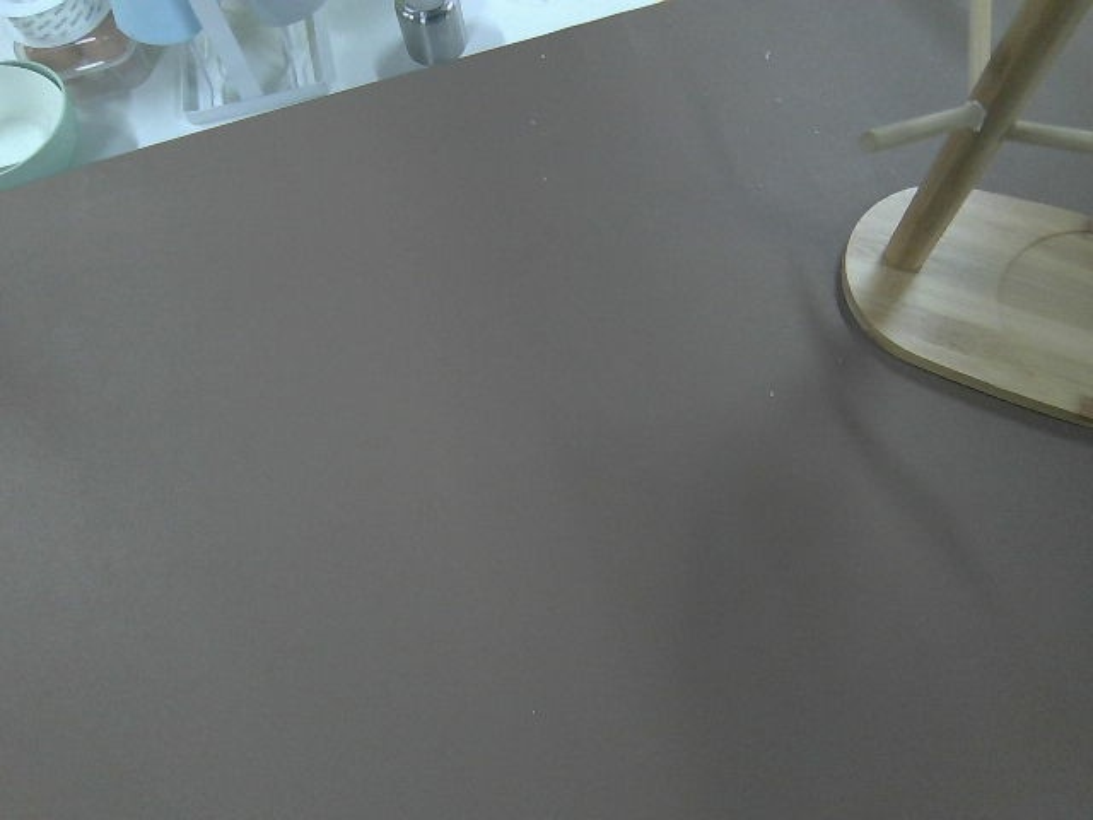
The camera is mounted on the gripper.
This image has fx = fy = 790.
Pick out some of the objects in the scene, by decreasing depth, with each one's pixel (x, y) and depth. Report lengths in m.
1. clear plastic tray: [103, 48], 0.759 m
2. light green bowl: [38, 134], 0.734 m
3. wooden mug rack: [969, 286], 0.477 m

